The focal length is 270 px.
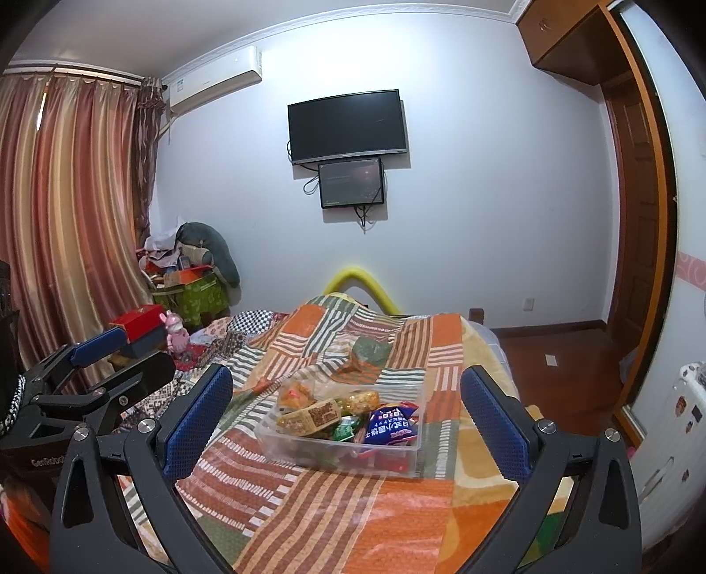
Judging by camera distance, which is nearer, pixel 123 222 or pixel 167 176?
pixel 123 222

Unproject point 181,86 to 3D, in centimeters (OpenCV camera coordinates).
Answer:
(-131.4, -166.2, 142.1)

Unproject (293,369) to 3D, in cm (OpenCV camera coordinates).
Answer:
(-15.3, 22.9, 79.0)

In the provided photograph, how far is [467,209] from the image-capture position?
5.051ft

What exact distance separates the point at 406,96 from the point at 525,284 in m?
1.497

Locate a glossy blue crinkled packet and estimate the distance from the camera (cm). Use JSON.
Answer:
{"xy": [391, 426], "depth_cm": 35.6}

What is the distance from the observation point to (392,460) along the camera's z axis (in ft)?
1.046

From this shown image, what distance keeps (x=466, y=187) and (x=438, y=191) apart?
0.190 meters

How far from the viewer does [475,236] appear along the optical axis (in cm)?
158.1

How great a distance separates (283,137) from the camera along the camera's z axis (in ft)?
5.244

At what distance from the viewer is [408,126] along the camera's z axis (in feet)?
4.736

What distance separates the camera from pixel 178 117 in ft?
5.391

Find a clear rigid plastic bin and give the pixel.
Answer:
(344,455)

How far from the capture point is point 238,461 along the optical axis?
39.5cm

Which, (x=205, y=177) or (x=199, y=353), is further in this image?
(x=205, y=177)

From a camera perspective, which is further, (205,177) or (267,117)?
(205,177)

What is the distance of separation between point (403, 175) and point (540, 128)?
1.094m

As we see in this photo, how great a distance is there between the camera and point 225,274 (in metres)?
1.842

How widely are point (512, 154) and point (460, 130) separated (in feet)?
1.245
